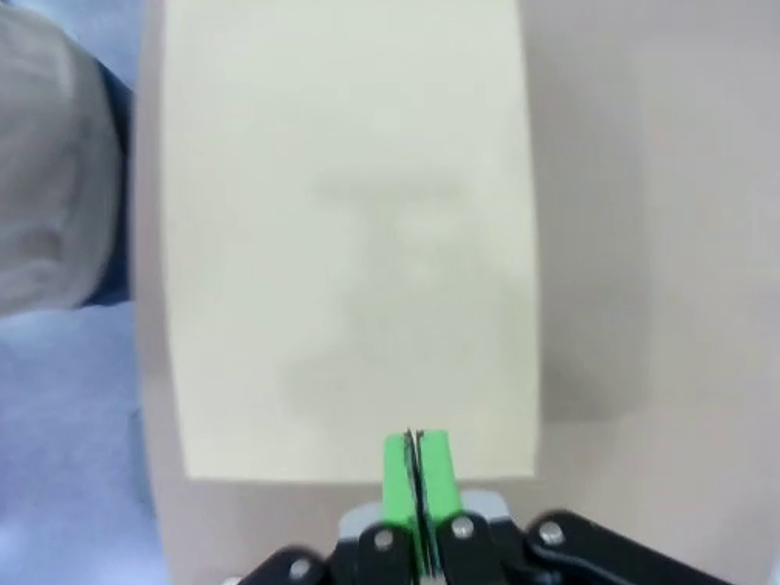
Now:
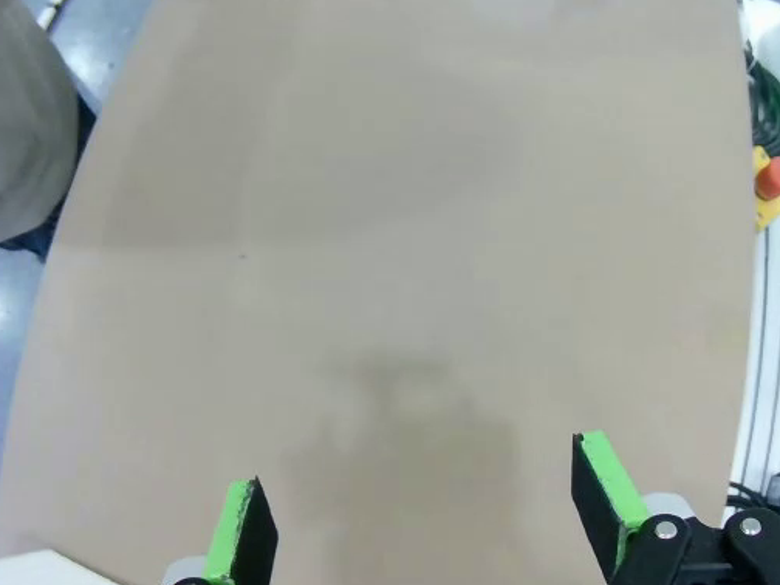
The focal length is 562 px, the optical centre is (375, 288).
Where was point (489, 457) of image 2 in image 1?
[614, 400]
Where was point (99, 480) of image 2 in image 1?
[265, 508]
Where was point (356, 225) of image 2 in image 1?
hidden
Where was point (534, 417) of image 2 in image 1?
[647, 357]
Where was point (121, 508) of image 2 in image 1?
[293, 526]
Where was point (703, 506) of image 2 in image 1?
out of view
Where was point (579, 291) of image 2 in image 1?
[669, 232]
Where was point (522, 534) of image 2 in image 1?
[650, 458]
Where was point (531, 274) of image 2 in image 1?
[624, 225]
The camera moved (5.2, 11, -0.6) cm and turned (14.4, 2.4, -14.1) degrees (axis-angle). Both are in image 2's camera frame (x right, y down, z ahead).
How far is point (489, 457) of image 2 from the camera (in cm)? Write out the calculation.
Same point in image 1: (614, 400)
Lens distortion: too large to triangulate
Estimated depth: about 38.9 cm
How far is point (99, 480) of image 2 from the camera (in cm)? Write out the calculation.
Same point in image 1: (265, 508)
Lens distortion: too large to triangulate
Estimated depth: about 39.8 cm
